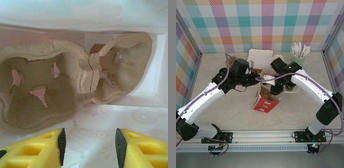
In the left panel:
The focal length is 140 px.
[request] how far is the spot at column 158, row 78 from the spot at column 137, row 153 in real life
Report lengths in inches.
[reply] 9.7 in.
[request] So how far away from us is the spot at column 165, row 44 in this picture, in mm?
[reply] 258 mm.
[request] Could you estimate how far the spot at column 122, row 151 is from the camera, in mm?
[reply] 74 mm.
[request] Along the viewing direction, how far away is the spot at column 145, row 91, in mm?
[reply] 270 mm.
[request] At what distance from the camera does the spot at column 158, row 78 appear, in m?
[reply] 0.266 m.
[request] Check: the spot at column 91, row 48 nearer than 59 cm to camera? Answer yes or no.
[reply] Yes.
